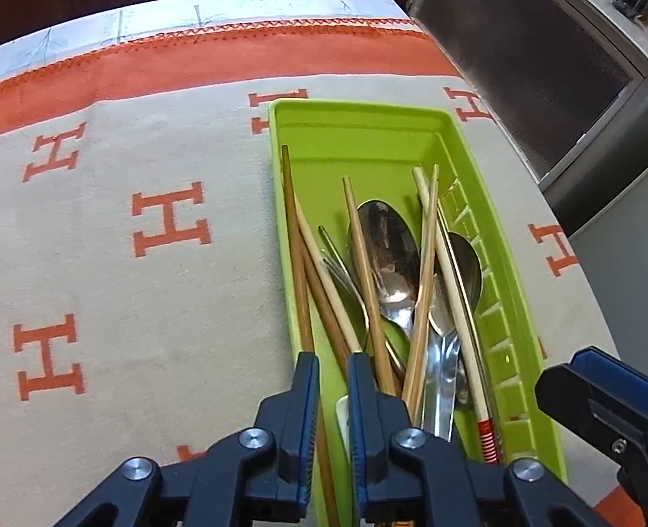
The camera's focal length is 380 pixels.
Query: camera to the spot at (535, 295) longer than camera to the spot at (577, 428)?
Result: Yes.
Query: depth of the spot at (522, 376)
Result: The spot at (522, 376) sits about 16.9 centimetres away.
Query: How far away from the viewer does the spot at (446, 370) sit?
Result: 17.6 centimetres.
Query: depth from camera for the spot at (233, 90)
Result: Somewhere near 27.0 centimetres.
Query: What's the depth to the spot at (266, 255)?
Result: I'd estimate 21.4 centimetres.
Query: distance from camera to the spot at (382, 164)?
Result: 25.5 centimetres from the camera.
